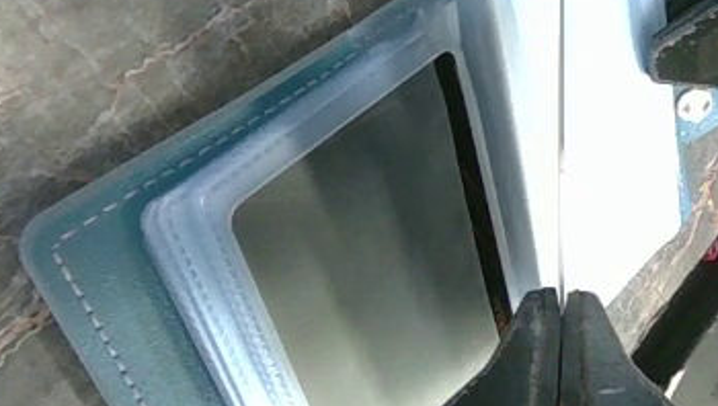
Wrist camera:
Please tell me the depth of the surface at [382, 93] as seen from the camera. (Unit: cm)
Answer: 15.0 cm
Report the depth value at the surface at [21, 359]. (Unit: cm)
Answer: 13.4 cm
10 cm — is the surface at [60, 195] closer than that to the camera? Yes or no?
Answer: no
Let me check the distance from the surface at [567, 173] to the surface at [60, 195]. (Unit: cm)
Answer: 10.8 cm
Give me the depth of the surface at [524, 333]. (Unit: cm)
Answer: 12.0 cm
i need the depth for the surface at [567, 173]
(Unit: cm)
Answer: 19.8 cm
